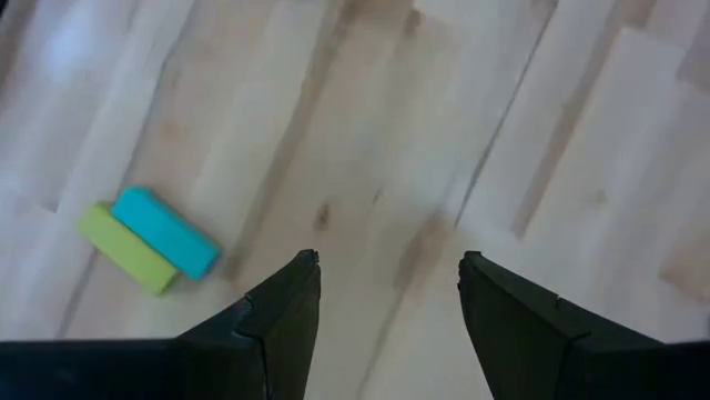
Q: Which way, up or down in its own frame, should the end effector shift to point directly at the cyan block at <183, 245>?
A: down
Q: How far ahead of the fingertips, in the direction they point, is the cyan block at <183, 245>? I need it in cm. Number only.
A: 11.7
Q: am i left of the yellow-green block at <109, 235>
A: no
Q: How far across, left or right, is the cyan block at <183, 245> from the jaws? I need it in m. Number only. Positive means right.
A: -0.126
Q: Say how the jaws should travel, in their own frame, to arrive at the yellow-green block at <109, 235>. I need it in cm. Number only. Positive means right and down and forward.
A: (-17.9, 4.7, 12.2)
